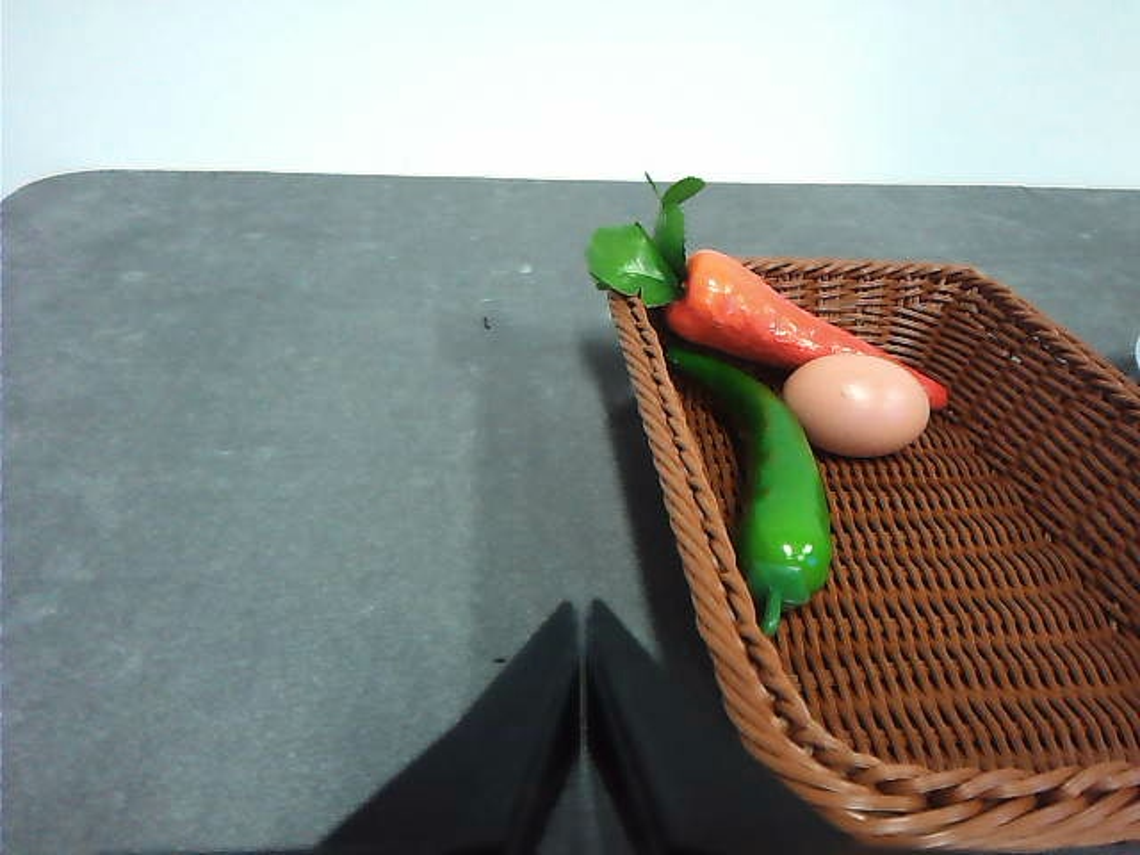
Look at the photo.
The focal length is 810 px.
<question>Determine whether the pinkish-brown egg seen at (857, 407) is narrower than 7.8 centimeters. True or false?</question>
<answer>true</answer>
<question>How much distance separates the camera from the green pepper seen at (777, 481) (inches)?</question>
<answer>roughly 11.2 inches</answer>
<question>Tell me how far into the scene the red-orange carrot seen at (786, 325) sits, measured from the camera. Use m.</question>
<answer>roughly 0.361 meters</answer>
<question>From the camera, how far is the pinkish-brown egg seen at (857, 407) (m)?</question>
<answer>roughly 0.330 meters</answer>
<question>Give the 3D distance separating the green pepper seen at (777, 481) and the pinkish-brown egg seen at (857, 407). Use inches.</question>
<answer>roughly 2.7 inches</answer>
